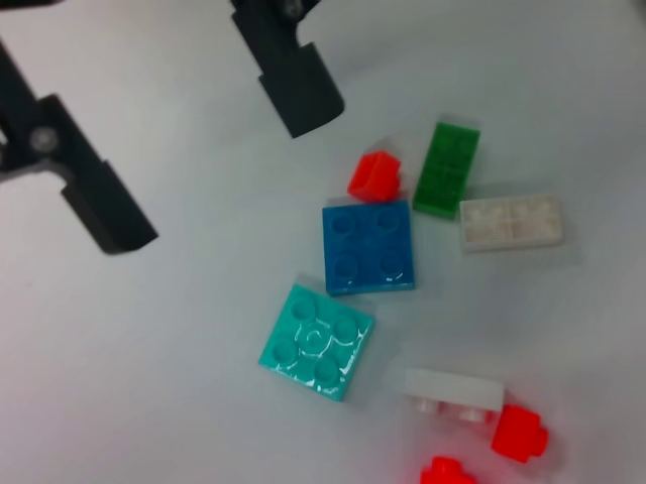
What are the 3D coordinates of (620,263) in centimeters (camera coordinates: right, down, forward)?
(9.9, 0.6, 21.1)

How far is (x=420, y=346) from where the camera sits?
21.4 centimetres

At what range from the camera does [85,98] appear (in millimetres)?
256

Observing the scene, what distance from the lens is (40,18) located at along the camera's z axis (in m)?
0.27

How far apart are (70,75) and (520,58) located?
18.3 cm

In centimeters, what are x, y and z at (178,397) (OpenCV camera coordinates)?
(-5.4, 5.5, 22.2)

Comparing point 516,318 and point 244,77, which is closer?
point 516,318

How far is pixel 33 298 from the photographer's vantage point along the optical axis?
0.24m

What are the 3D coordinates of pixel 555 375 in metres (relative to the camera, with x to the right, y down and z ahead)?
(0.075, 0.043, 0.205)

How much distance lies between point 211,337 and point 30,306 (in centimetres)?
7.4

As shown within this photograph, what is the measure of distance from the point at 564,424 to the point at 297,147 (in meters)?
0.14

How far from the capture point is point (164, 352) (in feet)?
0.74

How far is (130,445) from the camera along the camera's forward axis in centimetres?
22.0

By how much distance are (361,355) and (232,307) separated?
0.05 m

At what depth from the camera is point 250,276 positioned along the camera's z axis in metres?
0.23

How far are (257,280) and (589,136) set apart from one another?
13.2 centimetres

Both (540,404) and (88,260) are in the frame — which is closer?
(540,404)

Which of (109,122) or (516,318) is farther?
(109,122)

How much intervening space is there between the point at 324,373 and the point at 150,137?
0.12 metres

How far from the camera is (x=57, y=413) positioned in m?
0.23

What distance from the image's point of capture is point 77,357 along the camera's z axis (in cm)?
23.1
